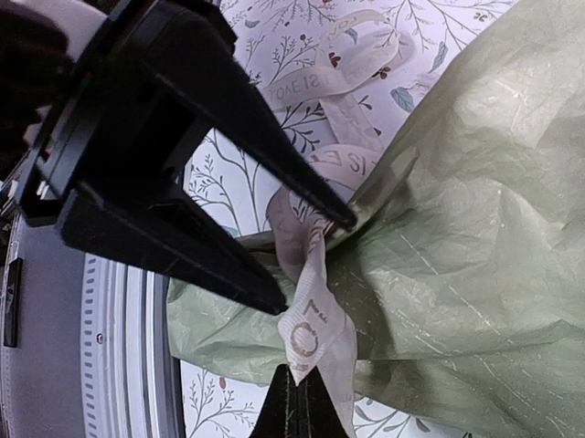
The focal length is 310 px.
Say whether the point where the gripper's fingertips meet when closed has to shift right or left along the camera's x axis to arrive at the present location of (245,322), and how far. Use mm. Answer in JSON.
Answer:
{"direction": "left", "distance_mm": 25}

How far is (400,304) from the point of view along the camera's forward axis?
0.102m

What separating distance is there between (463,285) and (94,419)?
1.101 ft

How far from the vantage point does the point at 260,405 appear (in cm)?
16.5

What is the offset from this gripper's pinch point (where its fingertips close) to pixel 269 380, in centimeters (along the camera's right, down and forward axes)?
(-1.4, 3.2, 5.2)

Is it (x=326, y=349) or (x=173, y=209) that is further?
(x=173, y=209)

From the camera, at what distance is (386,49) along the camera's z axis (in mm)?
209

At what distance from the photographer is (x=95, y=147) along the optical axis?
0.258 ft

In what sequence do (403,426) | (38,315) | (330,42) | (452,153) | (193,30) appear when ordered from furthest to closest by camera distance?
(38,315) → (330,42) → (403,426) → (452,153) → (193,30)

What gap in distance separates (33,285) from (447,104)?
0.548 m

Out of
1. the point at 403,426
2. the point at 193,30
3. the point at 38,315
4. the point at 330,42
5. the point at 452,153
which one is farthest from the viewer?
the point at 38,315

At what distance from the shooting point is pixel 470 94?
0.090m

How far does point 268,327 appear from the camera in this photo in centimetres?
13.6

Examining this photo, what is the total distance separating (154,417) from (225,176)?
0.201 meters

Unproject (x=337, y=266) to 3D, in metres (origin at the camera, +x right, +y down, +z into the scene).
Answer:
(0.018, 0.020, 0.123)

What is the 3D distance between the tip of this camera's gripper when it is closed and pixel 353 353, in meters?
0.021

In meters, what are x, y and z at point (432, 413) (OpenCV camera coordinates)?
(0.060, 0.085, 0.107)

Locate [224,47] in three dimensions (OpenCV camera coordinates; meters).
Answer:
(-0.019, -0.045, 0.073)

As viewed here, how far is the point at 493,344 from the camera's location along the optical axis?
3.30 inches

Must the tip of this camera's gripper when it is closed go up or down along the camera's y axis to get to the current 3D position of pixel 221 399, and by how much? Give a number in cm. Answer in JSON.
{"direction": "down", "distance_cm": 6.7}

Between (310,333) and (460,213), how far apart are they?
6.7 centimetres

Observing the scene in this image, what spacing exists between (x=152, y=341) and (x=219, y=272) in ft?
0.566

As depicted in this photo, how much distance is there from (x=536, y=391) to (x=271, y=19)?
1.190 feet

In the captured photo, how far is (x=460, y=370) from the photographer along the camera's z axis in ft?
0.323

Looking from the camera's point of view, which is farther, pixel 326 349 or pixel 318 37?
pixel 318 37

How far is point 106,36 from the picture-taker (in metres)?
0.073

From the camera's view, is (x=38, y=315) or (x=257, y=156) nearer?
(x=257, y=156)
